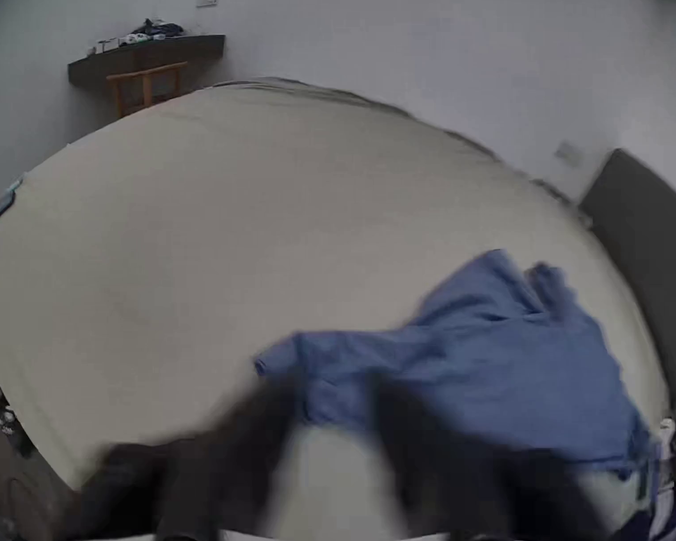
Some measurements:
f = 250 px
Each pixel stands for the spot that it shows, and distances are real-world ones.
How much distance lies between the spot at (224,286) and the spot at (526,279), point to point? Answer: 47.0 centimetres
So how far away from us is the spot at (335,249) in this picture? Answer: 31.6 centimetres
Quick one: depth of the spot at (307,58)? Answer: 96.9 centimetres
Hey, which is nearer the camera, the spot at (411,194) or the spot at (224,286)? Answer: the spot at (224,286)
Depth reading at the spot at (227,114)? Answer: 57.4 centimetres
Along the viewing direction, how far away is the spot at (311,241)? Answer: 31.7 centimetres
